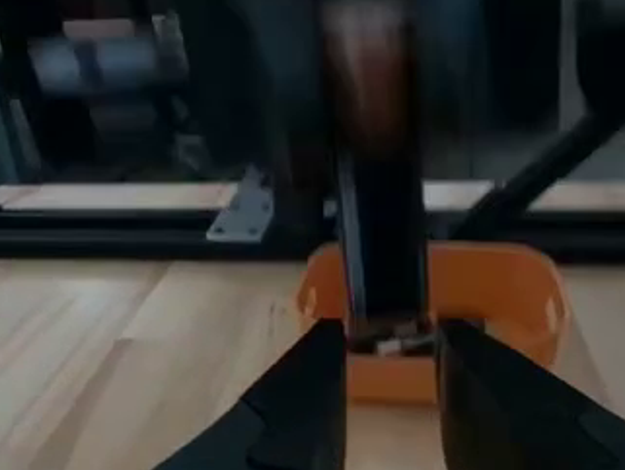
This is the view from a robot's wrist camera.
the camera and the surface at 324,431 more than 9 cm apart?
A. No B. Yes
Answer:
A. No
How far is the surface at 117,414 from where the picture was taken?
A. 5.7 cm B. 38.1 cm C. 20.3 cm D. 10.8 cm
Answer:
B. 38.1 cm
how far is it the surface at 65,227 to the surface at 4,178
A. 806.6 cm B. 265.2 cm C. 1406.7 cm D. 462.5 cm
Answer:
B. 265.2 cm
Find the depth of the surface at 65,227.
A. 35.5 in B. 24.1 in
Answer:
B. 24.1 in
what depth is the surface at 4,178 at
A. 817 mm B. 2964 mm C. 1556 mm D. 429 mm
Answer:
B. 2964 mm
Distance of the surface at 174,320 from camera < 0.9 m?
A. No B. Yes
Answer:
B. Yes
